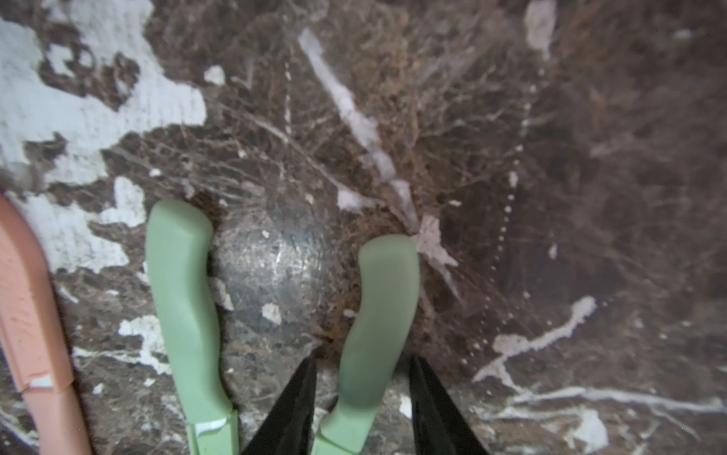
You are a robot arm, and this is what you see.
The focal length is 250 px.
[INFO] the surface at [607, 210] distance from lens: 73 mm
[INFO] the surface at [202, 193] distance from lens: 81 mm
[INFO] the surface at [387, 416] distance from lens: 105 mm
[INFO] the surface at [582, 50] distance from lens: 62 mm
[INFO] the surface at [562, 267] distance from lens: 80 mm
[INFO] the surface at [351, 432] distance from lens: 98 mm
